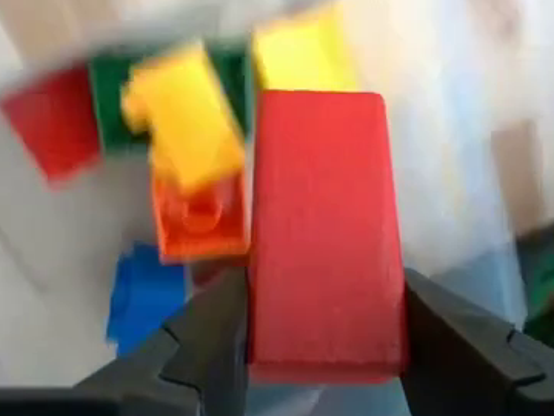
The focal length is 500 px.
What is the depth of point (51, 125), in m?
0.153
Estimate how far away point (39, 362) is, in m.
0.216
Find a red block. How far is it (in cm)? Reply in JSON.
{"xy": [325, 259], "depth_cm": 9.5}
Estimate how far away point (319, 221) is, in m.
0.098
